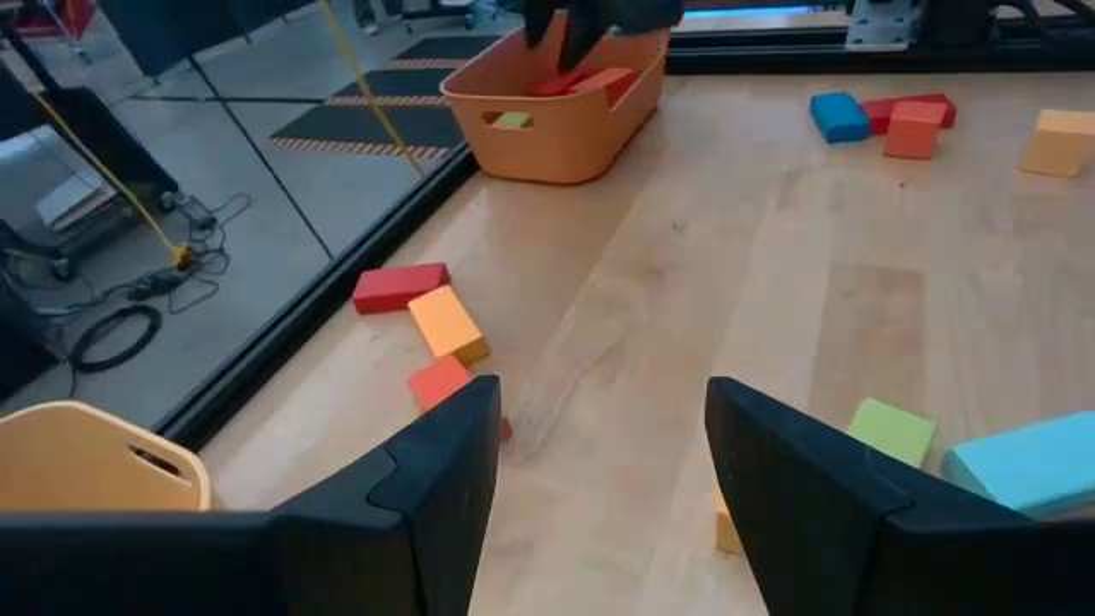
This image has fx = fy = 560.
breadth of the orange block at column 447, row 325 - 2.9 cm
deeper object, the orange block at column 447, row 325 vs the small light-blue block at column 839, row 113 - the small light-blue block
